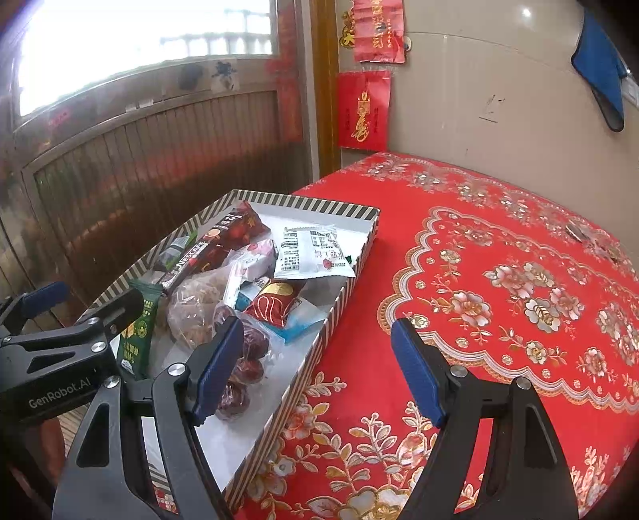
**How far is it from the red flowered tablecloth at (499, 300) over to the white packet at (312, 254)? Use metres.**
0.206 metres

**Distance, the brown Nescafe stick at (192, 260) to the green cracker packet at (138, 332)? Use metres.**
0.085 metres

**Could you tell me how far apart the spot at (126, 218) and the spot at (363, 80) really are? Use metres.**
0.724 metres

